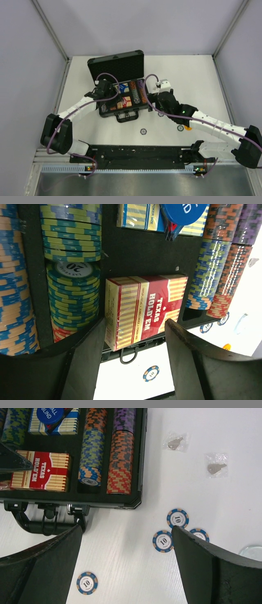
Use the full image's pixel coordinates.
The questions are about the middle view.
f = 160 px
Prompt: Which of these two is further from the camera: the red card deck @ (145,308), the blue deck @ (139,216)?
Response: the red card deck

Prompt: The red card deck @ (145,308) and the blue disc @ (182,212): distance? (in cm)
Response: 8.6 centimeters

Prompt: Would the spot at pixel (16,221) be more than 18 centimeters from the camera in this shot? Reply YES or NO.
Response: NO

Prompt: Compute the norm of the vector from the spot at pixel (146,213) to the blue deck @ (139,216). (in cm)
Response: 0.6 centimeters

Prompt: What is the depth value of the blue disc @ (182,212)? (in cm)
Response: 12.2 centimeters

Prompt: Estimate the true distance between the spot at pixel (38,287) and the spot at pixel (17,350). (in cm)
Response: 4.7 centimeters

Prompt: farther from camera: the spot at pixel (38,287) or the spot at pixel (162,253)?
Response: the spot at pixel (162,253)

